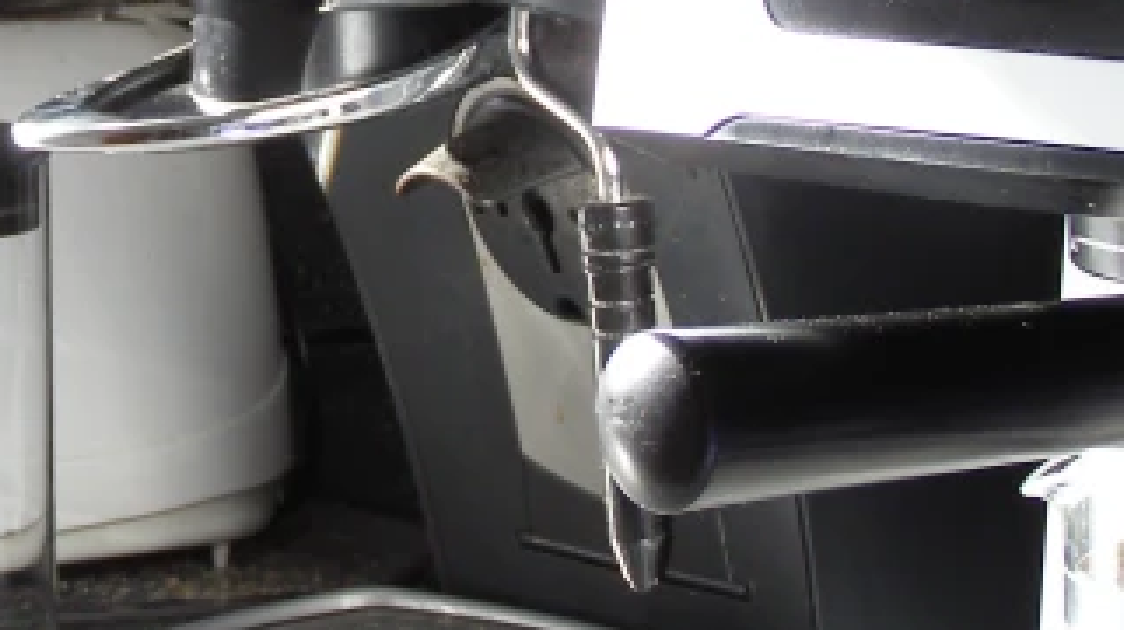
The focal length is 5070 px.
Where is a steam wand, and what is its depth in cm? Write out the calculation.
Pixel: (607, 281)
Edge pixels: (523, 8), (656, 582)
Size in the image = sqrt((656 - 523)^2 + (582 - 8)^2) = 589 px
Actual size: about 12.8 cm
Depth = focal length * actual size / size in the image = 5070 * 12.8 / 589 = 110.2 cm
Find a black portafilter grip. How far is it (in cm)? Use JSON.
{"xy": [901, 393], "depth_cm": 94.3}
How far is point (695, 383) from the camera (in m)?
0.926
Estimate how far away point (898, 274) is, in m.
1.180
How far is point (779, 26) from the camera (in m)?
1.022
